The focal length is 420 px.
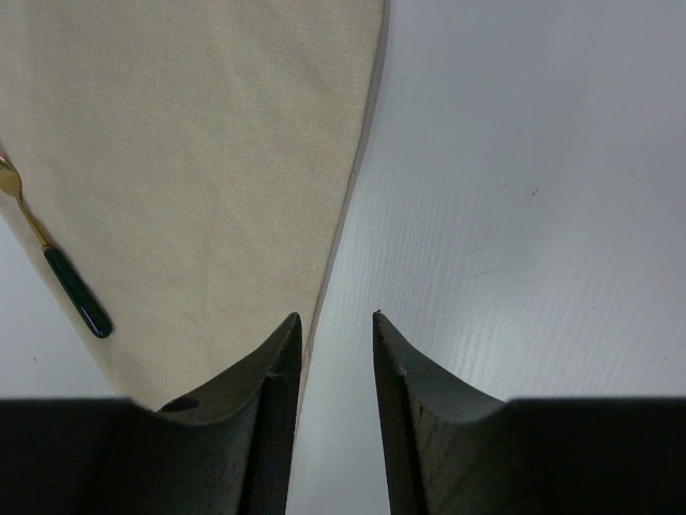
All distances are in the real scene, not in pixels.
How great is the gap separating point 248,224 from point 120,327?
149 millimetres

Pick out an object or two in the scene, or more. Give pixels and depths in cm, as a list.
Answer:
- fork (65, 281): 33.1 cm

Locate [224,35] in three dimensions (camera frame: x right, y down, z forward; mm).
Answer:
(-71, -137, 255)

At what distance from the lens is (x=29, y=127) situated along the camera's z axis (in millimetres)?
314

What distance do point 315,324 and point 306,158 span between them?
11.1 cm

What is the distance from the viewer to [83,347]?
35.9 centimetres

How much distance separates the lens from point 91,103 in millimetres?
293

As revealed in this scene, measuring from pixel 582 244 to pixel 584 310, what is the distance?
3.9 cm

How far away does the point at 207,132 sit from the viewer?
0.901 ft

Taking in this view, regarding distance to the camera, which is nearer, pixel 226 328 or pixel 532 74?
pixel 532 74

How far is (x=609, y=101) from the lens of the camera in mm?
208

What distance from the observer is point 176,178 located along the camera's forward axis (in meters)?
0.287

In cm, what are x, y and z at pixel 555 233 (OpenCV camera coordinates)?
(11.9, -1.4, 23.1)

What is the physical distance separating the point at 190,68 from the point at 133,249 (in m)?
0.136

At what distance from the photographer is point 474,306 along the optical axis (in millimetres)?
254

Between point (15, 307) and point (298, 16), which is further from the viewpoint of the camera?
point (15, 307)

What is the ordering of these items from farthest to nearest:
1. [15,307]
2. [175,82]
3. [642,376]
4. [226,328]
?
[15,307]
[226,328]
[175,82]
[642,376]

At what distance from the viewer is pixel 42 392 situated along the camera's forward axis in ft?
1.283
